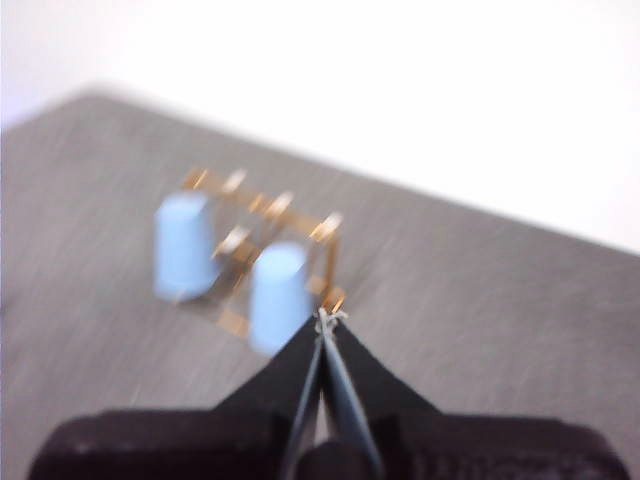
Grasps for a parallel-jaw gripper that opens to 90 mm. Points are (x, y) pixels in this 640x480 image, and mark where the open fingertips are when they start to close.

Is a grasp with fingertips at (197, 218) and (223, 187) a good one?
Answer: No

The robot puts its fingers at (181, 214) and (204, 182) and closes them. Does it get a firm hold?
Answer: No

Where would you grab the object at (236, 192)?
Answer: [[264, 238], [283, 205]]

